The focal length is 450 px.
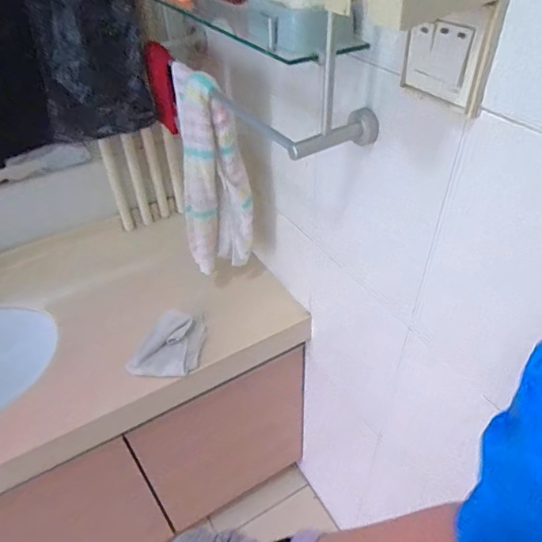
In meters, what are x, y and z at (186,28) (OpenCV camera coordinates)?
(-0.174, -0.497, 0.946)

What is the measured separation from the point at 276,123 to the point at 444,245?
0.405m

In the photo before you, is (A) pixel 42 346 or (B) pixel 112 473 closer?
(B) pixel 112 473

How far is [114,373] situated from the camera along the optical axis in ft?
2.835

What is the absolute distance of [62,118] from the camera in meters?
1.017

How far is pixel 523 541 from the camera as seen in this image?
193 millimetres

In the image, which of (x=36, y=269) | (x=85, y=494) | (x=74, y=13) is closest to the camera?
(x=74, y=13)

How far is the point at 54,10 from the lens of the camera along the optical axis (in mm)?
869

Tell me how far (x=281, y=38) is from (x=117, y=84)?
0.555 metres

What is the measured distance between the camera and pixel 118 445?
1027 mm

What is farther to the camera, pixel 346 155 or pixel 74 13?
pixel 74 13

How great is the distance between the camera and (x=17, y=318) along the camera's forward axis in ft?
3.709

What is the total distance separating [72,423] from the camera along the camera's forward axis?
776mm

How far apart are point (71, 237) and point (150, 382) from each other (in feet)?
1.763

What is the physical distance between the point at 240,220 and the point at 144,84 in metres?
0.368

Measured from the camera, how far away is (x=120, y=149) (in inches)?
42.88

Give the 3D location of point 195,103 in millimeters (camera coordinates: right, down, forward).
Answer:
(-123, -273, 745)

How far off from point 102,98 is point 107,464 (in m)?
0.815

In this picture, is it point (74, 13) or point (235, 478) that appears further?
point (235, 478)

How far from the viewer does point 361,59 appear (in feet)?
1.817

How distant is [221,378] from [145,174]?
0.590 meters

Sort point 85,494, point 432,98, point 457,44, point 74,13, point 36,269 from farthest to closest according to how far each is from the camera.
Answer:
point 36,269 → point 85,494 → point 74,13 → point 432,98 → point 457,44

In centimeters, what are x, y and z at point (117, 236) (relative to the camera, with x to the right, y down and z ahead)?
(-42.8, -9.6, 125.6)
